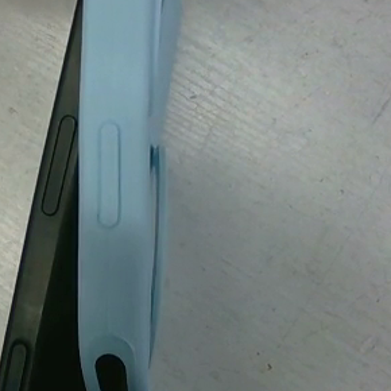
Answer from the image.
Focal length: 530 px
what depth is the case @ <125, 86> at
(Unit: cm)
=> 8.3 cm.
Depth of the surface at <389, 311> from the viewer, in cm?
=> 16.7 cm.
how far is it the surface at <188, 154> to the case @ <125, 86>
(Unit: cm)
=> 7.5 cm.
please estimate depth for the surface at <191, 298>
(Unit: cm)
=> 16.3 cm.
What's the distance to the surface at <113, 119> from the camera position, in cm?
=> 8.3 cm.
the depth at the surface at <188, 154>, in cm?
=> 15.7 cm.
Not the pixel distance, the real one: how far is the surface at <310, 247> from the surface at <389, 311>, in cm?
=> 3.1 cm.
Which has the larger depth value, the surface at <310, 247> or the surface at <94, 247>?
=> The surface at <310, 247>.
